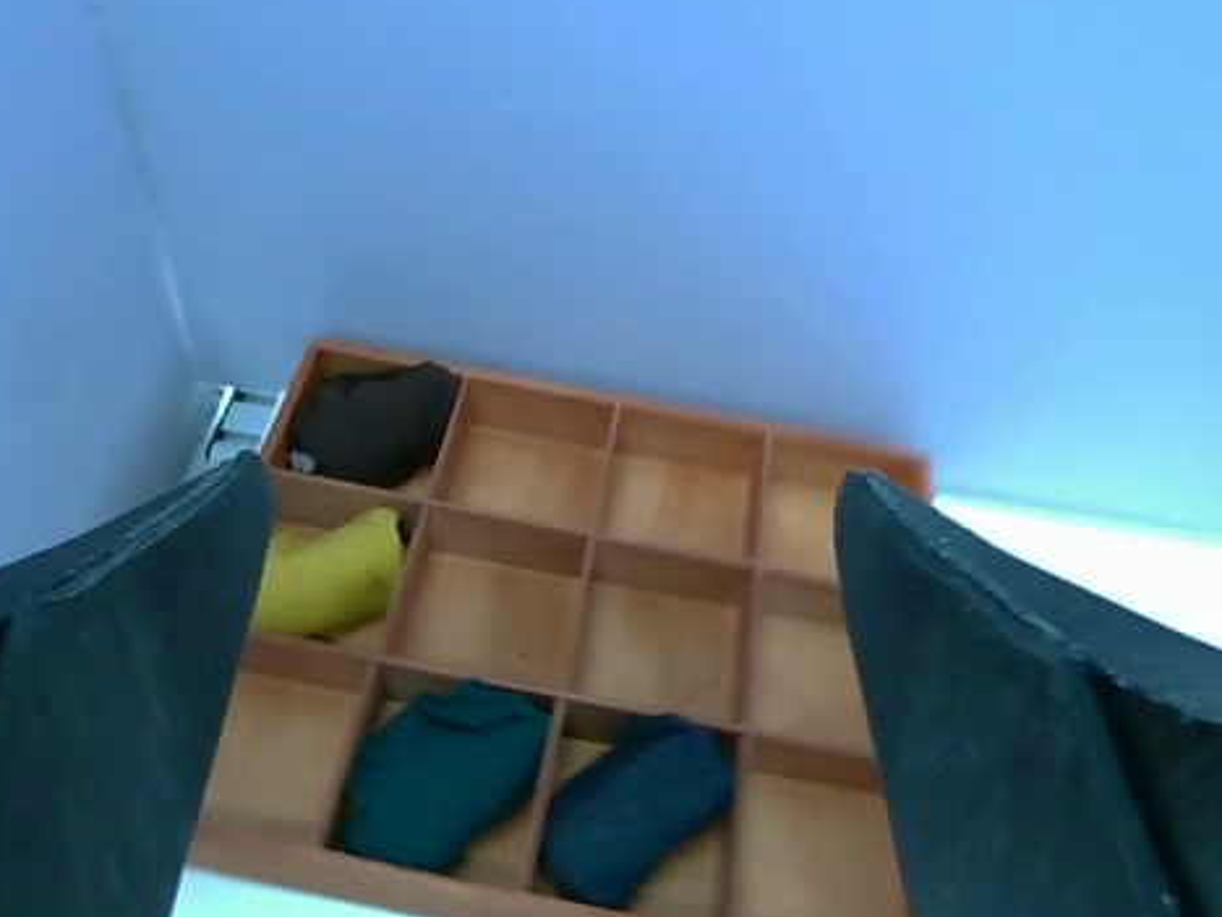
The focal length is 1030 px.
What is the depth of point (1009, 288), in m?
0.478
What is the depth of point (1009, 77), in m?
0.396
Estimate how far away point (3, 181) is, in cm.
38.7
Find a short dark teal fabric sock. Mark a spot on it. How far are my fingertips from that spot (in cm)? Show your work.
Where the fingertips would meet: pixel (550, 489), depth ~ 14.9 cm
Short dark teal fabric sock: pixel (447, 766), depth ~ 43.2 cm
Ahead = object depth - fingertip depth = 43.2 - 14.9 = 28.3 cm
Right of the fingertips ~ -5.5 cm
Down from the fingertips ~ 15.2 cm
Straight-line distance = sqrt(ahead**2 + right**2 + down**2) = sqrt(28.3**2 + (-5.5)**2 + 15.2**2) = 32.6 cm
